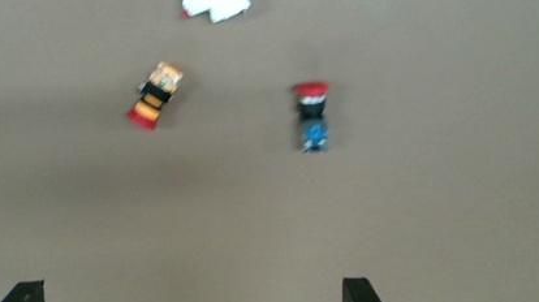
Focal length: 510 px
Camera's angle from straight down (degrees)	16 degrees
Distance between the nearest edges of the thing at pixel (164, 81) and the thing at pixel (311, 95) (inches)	5.1 in
